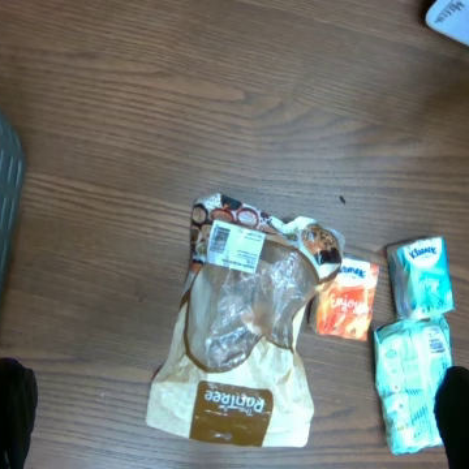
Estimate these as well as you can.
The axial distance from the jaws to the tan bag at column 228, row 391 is 20.5 cm.
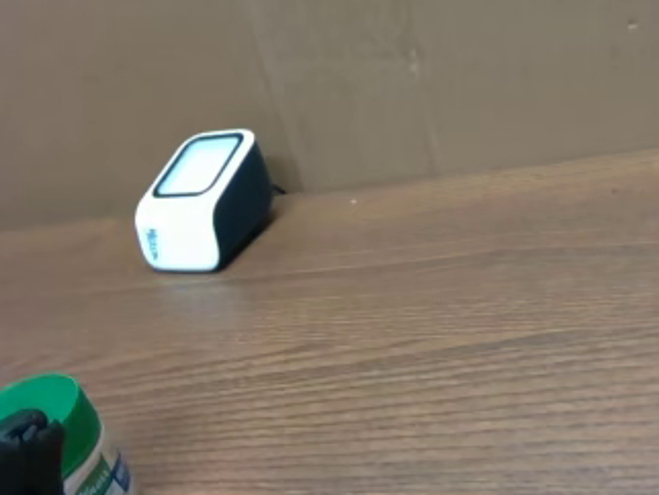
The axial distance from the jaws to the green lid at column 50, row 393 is 17.5 cm.
